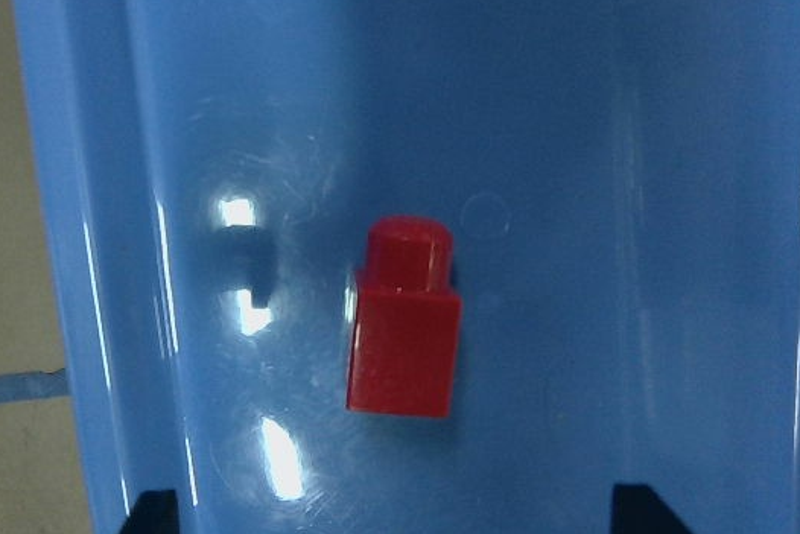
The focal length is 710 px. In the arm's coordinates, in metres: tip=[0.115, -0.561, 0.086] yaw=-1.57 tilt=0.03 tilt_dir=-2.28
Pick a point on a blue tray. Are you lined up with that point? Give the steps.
Blue tray: pixel (555, 70)
Where the gripper would land: (374, 418)
Offset right in the image ≈ 0.061 m
Offset up in the image ≈ 0.104 m
Image right, in the arm's axes = (cos(yaw), sin(yaw)) = (cos(-1.57), sin(-1.57)) = (0.001, -1.000)
Image up, in the arm's axes = (-sin(yaw), cos(yaw)) = (1.000, 0.001)
Move = offset right × image right + offset up × image up = 0.061 × (0.001, -1.000) + 0.104 × (1.000, 0.001) = (0.104, -0.061) m
Target = tip + move = (0.115, -0.561) + (0.104, -0.061) = (0.219, -0.622) m
Distance to move = √(0.104² + (-0.061)²) = 0.121 m
Lined up (within 0.02 m)? 0.121 ≥ 0.02, so no
